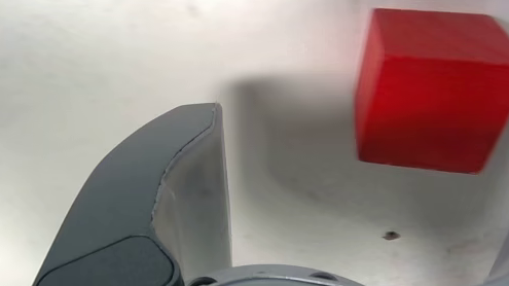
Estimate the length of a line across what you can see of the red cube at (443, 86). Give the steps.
True size ≈ 5.4 cm
Edges: (433, 169), (452, 13)
Size in the image = √((452 − 433)² + (169 − 13)²) = 157 px
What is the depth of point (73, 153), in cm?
22.4
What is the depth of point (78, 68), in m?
0.188
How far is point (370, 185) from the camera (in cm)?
19.4
